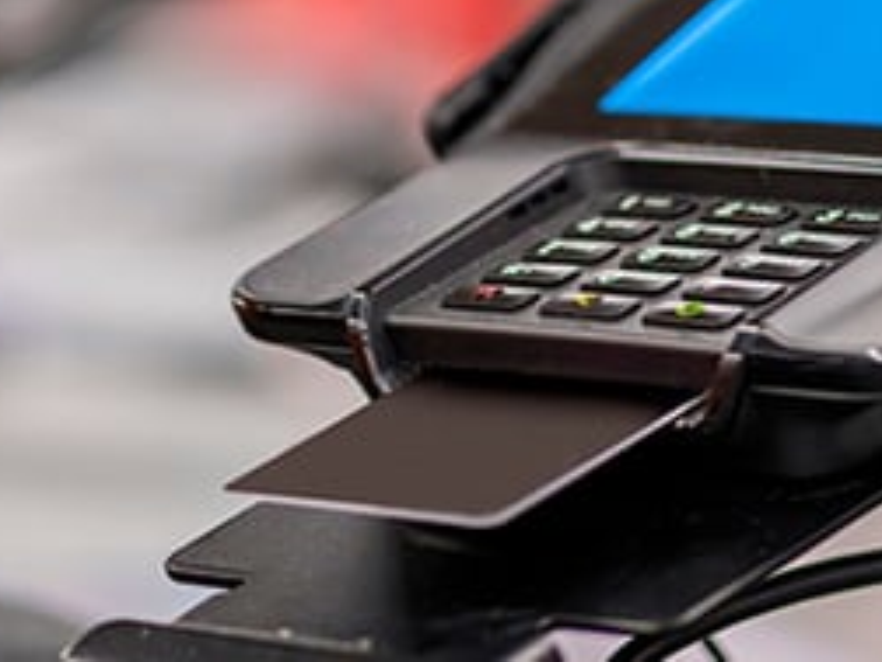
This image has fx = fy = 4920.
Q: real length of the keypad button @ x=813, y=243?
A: 1.6 cm
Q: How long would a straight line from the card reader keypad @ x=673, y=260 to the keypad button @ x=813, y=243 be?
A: 2.3 cm
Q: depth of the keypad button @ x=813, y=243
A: 79.3 cm
